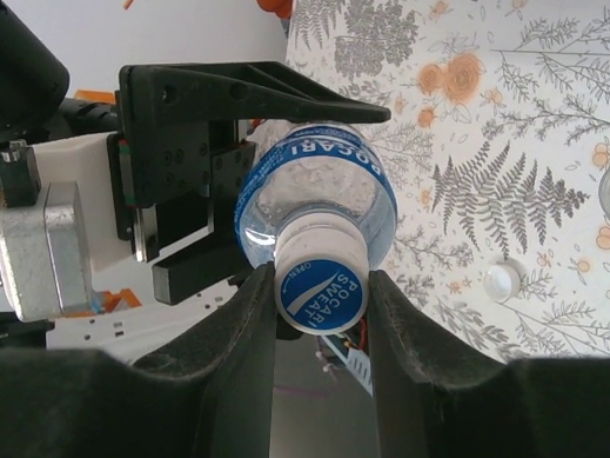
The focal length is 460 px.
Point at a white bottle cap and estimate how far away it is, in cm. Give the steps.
Pixel: (321, 247)
Endpoints: (322, 212), (322, 334)
Apparent size = 334 - 212 = 122 px
Actual size ≈ 3.8 cm
Depth = focal length · actual size / apparent size = 460 · 3.8 / 122 = 14.3 cm
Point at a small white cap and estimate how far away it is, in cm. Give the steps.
Pixel: (501, 279)
Endpoints: (493, 266), (510, 298)
Apparent size = √((510 - 493)² + (298 - 266)²) = 36 px
Actual size ≈ 3.1 cm
Depth = focal length · actual size / apparent size = 460 · 3.1 / 36 = 39.6 cm
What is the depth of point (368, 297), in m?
0.134
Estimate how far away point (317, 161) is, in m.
0.168
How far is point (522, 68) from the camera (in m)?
0.380
